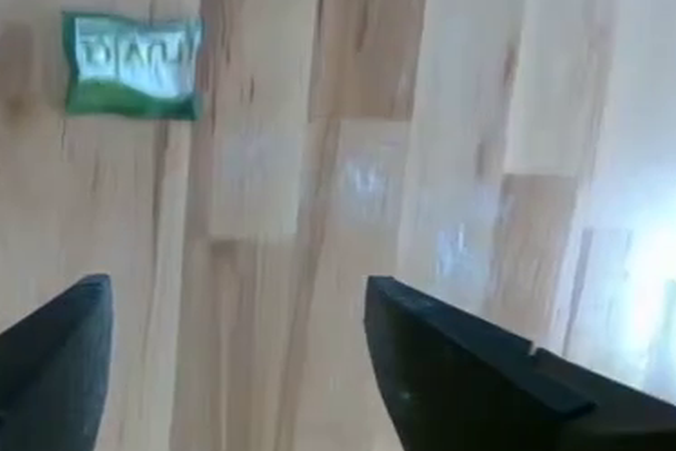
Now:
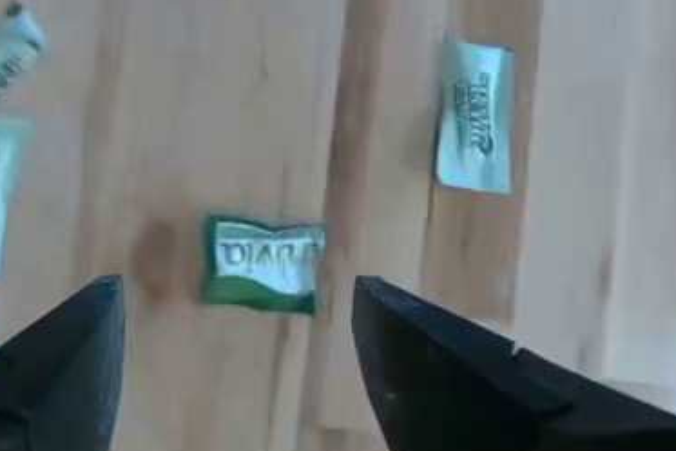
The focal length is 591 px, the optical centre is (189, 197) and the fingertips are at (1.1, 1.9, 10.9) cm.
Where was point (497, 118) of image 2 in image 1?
out of view
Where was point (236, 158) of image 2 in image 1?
out of view
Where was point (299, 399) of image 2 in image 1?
[184, 212]
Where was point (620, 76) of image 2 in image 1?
out of view
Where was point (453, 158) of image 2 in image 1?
out of view
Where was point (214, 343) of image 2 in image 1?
[84, 157]
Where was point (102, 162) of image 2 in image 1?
out of view
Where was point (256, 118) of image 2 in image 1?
out of view
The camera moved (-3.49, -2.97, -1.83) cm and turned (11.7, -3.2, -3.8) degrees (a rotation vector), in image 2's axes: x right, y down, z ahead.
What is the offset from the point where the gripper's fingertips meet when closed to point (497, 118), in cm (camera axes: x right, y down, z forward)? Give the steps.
In image 1: out of view, so can't triangulate
Estimated depth ≈ 24.6 cm
Right of the camera = (x - centre x) · depth / focal length = (497 - 189) · 24.6 / 591 = 12.8 cm
Down from the camera = (y - centre y) · depth / focal length = (118 - 197) · 24.6 / 591 = -3.3 cm
Offset = (right, down, depth) - fingertips = (12.8, -3.3, 24.6) - (1.1, 1.9, 10.9) = (11.7, -5.2, 13.7) cm
Between the fingers? no
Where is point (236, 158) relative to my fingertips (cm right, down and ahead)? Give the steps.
In image 1: out of view, so can't triangulate
Estimated depth ≈ 23.3 cm
Right of the camera = (x - centre x) · depth / focal length = (236 - 189) · 23.3 / 591 = 1.9 cm
Down from the camera = (y - centre y) · depth / focal length = (158 - 197) · 23.3 / 591 = -1.5 cm
Offset = (right, down, depth) - fingertips = (1.9, -1.5, 23.3) - (1.1, 1.9, 10.9) = (0.8, -3.4, 12.4) cm
Between the fingers? no
